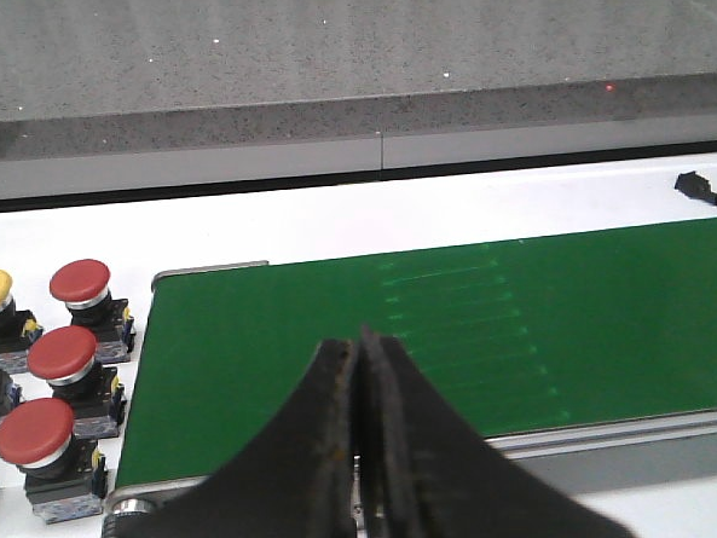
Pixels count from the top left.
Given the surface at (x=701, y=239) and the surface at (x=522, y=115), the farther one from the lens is the surface at (x=522, y=115).
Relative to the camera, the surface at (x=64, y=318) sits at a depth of 47.2 centimeters.
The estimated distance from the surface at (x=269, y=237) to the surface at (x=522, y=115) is 26.5 centimeters.
